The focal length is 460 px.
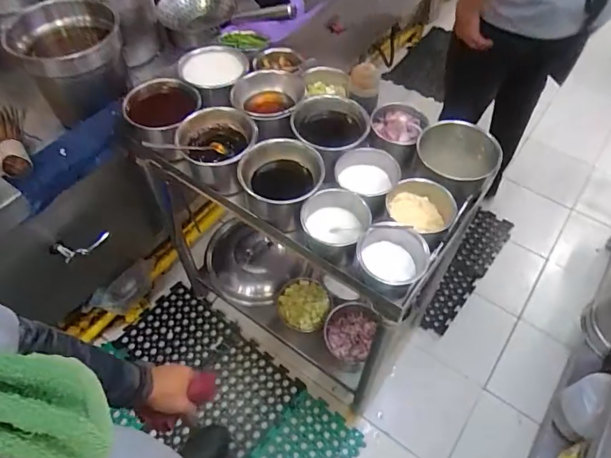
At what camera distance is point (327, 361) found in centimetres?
132.0

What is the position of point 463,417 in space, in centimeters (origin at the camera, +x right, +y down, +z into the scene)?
(48.1, 57.3, 139.5)

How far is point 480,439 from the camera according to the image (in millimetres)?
1348

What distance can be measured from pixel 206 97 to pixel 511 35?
0.754 meters

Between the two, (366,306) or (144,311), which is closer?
(366,306)

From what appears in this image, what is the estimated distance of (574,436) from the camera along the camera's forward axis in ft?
3.784

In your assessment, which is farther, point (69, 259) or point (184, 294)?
point (184, 294)

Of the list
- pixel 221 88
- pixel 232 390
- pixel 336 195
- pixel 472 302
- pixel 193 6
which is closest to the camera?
pixel 336 195

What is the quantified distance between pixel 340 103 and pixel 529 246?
1.147 meters

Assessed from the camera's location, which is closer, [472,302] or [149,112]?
[149,112]

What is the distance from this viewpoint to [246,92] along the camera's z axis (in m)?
0.956

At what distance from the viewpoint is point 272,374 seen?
1.465 meters

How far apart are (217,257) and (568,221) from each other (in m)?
1.352

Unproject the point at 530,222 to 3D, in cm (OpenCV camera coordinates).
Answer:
(87.8, -2.6, 179.0)

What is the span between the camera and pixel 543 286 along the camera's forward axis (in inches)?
64.66

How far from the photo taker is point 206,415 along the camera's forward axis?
140.0 cm

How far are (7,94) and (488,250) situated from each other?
1.614 meters

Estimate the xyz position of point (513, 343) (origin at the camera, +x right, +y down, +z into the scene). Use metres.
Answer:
(0.696, 0.383, 1.533)

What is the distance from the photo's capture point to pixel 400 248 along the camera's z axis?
80.1cm

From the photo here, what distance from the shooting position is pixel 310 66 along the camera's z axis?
101.3 centimetres

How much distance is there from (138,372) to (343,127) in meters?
0.624

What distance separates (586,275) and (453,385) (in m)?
0.667

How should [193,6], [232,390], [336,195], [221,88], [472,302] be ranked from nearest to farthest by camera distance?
[336,195]
[221,88]
[193,6]
[232,390]
[472,302]
